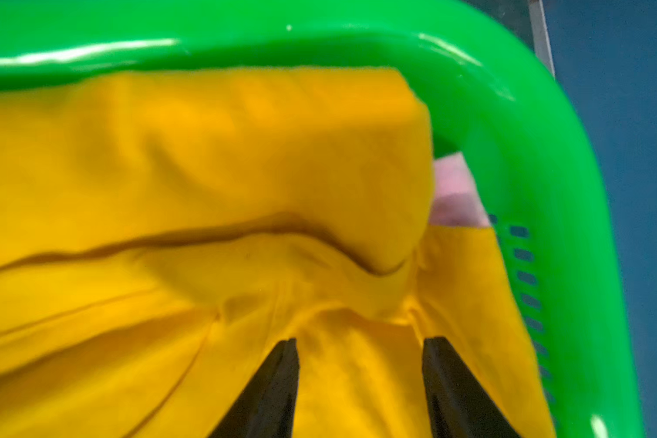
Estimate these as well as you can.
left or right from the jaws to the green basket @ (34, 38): left
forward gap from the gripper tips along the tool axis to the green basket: 1.4 cm
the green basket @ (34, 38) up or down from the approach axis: up
